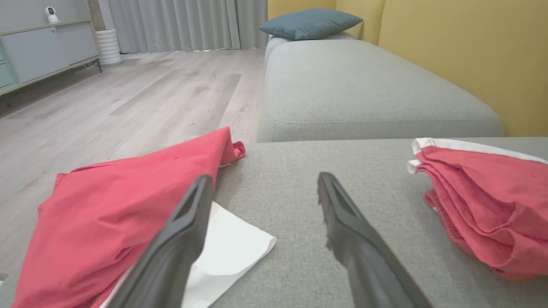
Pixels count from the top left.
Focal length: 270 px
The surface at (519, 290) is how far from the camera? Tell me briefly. Depth: 0.20 m.
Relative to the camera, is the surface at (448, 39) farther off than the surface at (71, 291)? Yes
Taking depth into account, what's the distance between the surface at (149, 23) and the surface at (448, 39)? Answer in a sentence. It comes to 3.61 m.
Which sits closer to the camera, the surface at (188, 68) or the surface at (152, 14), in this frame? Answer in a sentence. The surface at (188, 68) is closer to the camera.
